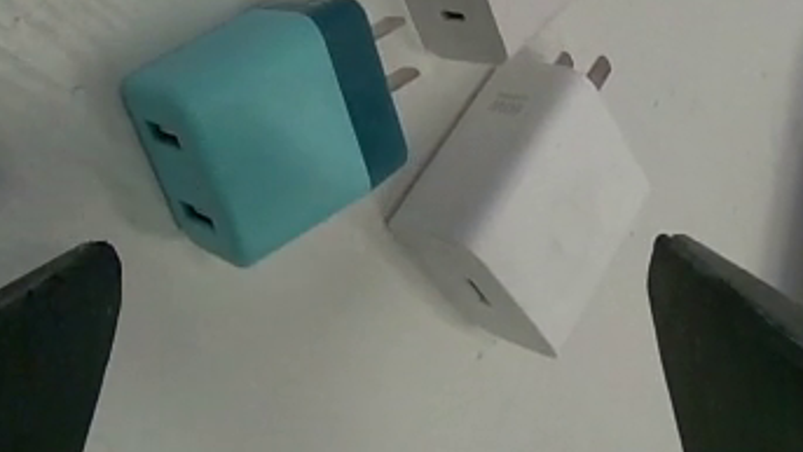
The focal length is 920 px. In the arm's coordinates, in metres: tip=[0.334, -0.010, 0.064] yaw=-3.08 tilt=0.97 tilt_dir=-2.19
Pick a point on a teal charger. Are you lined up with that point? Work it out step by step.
Teal charger: pixel (261, 127)
Spot straight below the gripper: (266, 208)
Offset right in the picture ≈ -0.002 m
Offset up in the picture ≈ 0.016 m
Picture right, in the arm's axes = (cos(yaw), sin(yaw)) = (cos(-3.08), sin(-3.08)) = (-0.998, -0.062)
Picture up, in the arm's axes = (-sin(yaw), cos(yaw)) = (0.062, -0.998)
Move = offset right × picture right + offset up × picture up = -0.002 × (-0.998, -0.062) + 0.016 × (0.062, -0.998) = (0.003, -0.016) m
New position = tip + move = (0.334, -0.010) + (0.003, -0.016) = (0.337, -0.026) m
Length of the move = √(0.003² + (-0.016)²) = 0.016 m
Lined up (within 0.02 m)? 0.016 < 0.02, so yes
